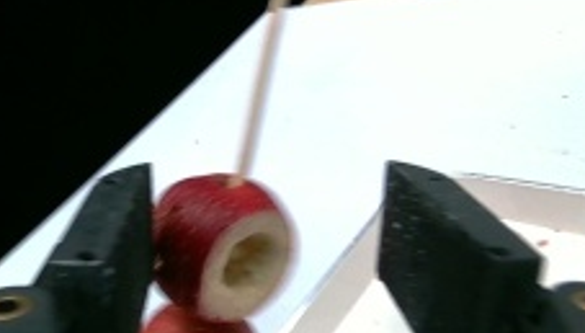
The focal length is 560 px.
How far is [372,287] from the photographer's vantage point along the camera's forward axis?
254 millimetres

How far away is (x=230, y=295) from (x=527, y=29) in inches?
11.84

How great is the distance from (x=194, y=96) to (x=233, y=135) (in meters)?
0.12

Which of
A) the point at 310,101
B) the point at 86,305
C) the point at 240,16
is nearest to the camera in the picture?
the point at 86,305

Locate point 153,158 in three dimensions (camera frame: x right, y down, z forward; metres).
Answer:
(-0.121, -0.007, 0.476)

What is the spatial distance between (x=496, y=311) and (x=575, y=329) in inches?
0.42

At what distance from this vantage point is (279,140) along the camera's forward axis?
1.295ft

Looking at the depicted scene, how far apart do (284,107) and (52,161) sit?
2.918ft

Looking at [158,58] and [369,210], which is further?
[158,58]

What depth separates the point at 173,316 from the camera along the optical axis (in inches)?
4.79

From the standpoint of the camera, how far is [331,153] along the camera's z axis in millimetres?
354

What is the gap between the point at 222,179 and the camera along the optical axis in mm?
122

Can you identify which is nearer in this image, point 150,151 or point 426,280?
point 426,280

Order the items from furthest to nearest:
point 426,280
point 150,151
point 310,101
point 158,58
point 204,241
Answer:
1. point 158,58
2. point 150,151
3. point 310,101
4. point 204,241
5. point 426,280

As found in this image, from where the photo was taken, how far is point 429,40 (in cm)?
40.3

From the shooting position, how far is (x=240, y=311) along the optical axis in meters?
0.12

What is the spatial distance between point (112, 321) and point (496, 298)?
4.9 centimetres

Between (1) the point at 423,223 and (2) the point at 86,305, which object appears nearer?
(2) the point at 86,305

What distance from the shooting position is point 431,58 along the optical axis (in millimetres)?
382

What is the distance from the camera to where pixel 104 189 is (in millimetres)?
88

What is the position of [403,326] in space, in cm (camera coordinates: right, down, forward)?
(4.3, 6.4, 22.9)

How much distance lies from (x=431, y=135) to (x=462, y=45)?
3.48 inches

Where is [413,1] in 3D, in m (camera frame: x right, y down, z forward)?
(0.094, -0.131, 0.462)
